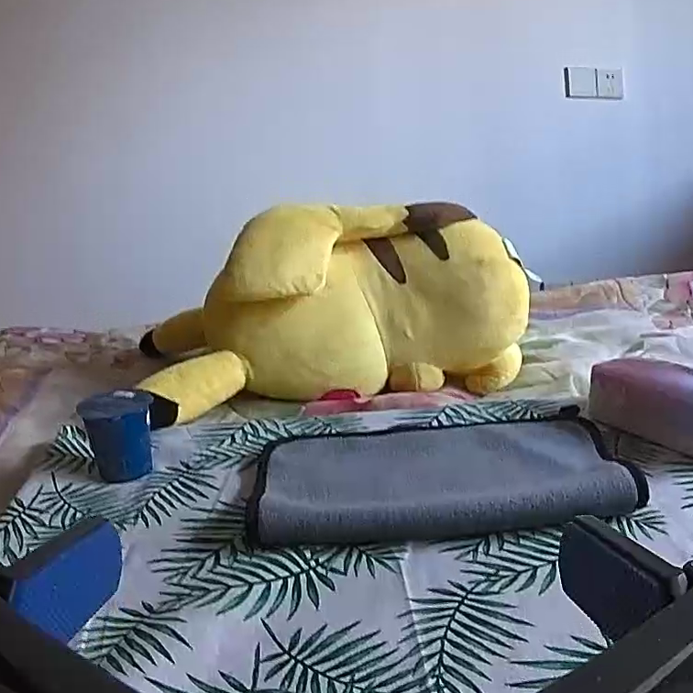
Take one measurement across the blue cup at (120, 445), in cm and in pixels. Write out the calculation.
Actual size ≈ 7.4 cm
Endpoints: (112, 392), (126, 481)
Apparent size = √((126 - 112)² + (481 - 392)²) = 90 px
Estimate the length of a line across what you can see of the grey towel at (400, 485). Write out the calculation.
Actual size ≈ 27.1 cm
Endpoints: (253, 495), (636, 469)
Apparent size = √((636 - 253)² + (495 - 469)²) = 384 px
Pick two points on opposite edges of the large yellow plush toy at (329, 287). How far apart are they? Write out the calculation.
Actual size ≈ 20.1 cm
Endpoints: (321, 205), (339, 389)
Apparent size = √((339 - 321)² + (389 - 205)²) = 185 px
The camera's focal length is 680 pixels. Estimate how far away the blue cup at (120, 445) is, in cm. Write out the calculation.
Depth = focal length × actual size / apparent size = 680 × 7.4 / 90 = 55.9 cm
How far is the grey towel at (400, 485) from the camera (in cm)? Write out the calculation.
Depth = focal length × actual size / apparent size = 680 × 27.1 / 384 = 48.0 cm
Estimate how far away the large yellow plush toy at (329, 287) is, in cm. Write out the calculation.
Depth = focal length × actual size / apparent size = 680 × 20.1 / 185 = 73.9 cm
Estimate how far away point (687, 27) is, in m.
1.501
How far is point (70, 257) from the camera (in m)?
1.674
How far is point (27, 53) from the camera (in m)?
1.492
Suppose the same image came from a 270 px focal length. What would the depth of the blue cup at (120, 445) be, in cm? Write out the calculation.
Depth = focal length × actual size / apparent size = 270 × 7.4 / 90 = 22.2 cm
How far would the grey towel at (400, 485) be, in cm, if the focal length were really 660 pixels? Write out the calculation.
Depth = focal length × actual size / apparent size = 660 × 27.1 / 384 = 46.6 cm
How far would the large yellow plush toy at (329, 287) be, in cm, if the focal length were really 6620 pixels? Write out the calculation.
Depth = focal length × actual size / apparent size = 6620 × 20.1 / 185 = 719.3 cm
